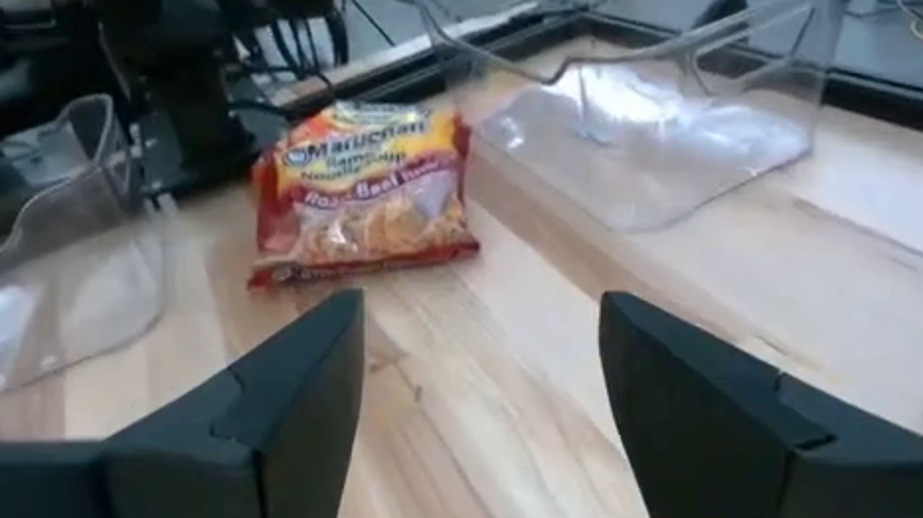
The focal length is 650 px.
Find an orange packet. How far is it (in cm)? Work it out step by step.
Location: (366, 196)
Edges: (255, 198), (462, 183)
Size in pixels = sqrt((462 - 255)^2 + (198 - 183)^2) = 208 px
Real size ≈ 14.0 cm
Depth = focal length * real size / size in pixels = 650 * 14.0 / 208 = 43.8 cm
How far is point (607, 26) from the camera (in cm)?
59.5
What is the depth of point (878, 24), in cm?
230.4
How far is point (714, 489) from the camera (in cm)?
7.4
